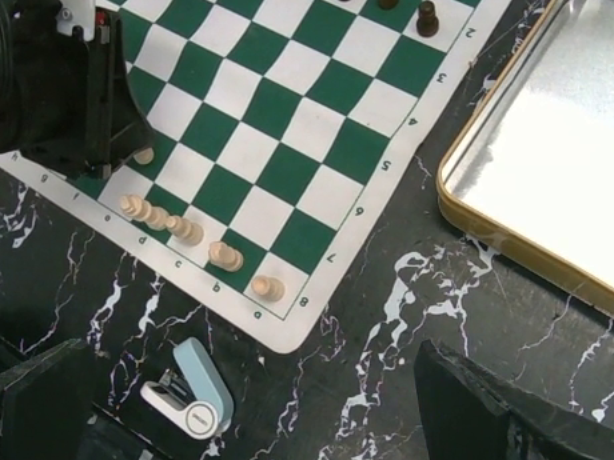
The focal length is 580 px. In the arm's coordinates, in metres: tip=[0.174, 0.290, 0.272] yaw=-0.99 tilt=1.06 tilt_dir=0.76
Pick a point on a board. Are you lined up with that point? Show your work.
Board: pixel (294, 86)
Going straight down, the gripper lands at: (381, 368)
Gap right in the picture ≈ -0.056 m
Gap up in the picture ≈ 0.209 m
Picture right, in the arm's axes = (cos(yaw), sin(yaw)) = (cos(-0.99), sin(-0.99)) = (0.549, -0.836)
Picture up, in the arm's axes = (-sin(yaw), cos(yaw)) = (0.836, 0.549)
Move = gap right × picture right + gap up × picture up = -0.056 × (0.549, -0.836) + 0.209 × (0.836, 0.549) = (0.144, 0.162) m
Goal = tip + move = (0.174, 0.290) + (0.144, 0.162) = (0.318, 0.452) m
Length of the move = √(0.144² + 0.162²) = 0.217 m
Lined up (within 0.02 m)? 0.217 ≥ 0.02, so no
